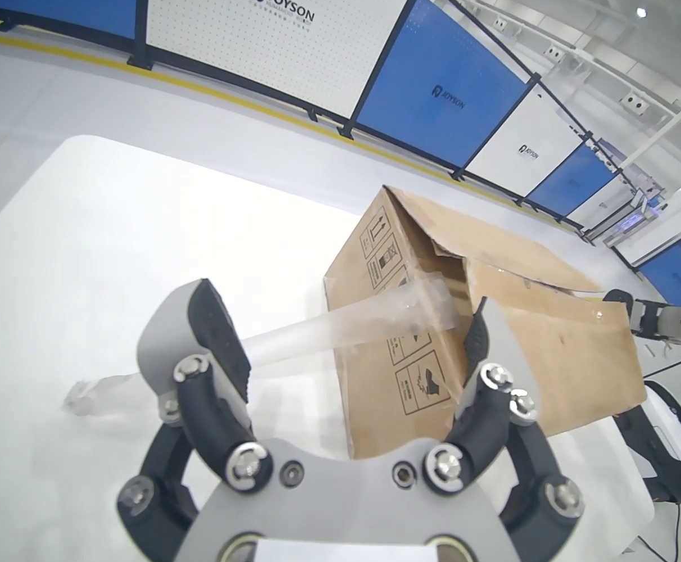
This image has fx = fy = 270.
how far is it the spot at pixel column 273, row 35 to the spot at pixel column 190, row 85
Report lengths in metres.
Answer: Roughly 0.61 meters.
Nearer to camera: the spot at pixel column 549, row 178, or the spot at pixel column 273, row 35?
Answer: The spot at pixel column 273, row 35.
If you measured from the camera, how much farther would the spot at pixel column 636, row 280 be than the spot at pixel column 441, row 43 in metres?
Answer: Roughly 3.07 meters.
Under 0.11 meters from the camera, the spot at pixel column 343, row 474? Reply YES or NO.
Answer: YES.
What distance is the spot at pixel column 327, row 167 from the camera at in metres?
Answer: Roughly 1.84 meters.
